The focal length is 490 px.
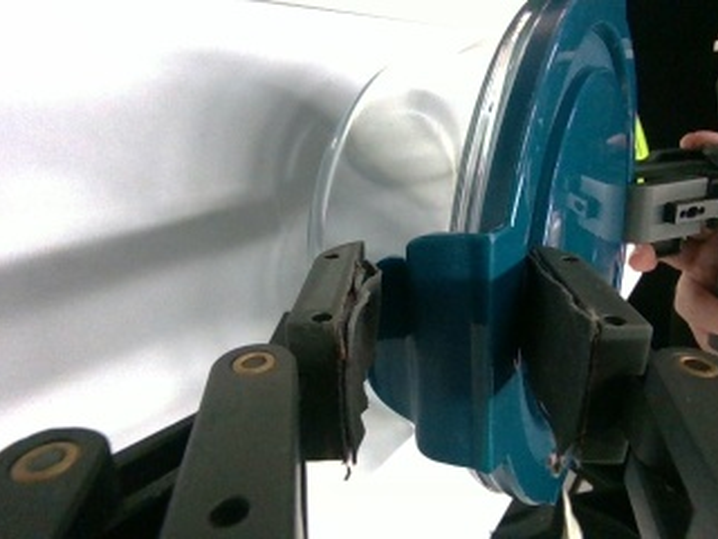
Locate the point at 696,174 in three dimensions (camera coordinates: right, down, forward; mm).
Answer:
(155, -44, 209)

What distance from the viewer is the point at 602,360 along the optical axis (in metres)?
0.07

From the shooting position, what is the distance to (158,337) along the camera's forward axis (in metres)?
0.14

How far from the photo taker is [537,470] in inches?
5.29

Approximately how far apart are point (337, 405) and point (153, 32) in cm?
13.9

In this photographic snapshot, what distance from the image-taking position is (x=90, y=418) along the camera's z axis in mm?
124

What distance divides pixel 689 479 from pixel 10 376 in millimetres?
131

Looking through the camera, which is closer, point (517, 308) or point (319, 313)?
point (319, 313)

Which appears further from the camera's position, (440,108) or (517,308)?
(440,108)

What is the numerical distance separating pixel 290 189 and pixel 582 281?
122mm

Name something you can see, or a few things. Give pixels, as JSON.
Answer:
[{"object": "teal lid", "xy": [553, 135]}]

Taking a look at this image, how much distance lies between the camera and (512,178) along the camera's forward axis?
0.10 metres

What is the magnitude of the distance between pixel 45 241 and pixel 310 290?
7.9 cm

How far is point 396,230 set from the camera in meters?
0.22

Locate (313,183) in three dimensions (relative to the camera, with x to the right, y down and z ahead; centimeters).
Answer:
(-1.7, -3.4, 19.1)

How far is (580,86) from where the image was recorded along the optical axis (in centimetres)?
14.1

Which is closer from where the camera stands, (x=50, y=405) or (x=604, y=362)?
(x=604, y=362)

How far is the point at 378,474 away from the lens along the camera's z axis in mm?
185
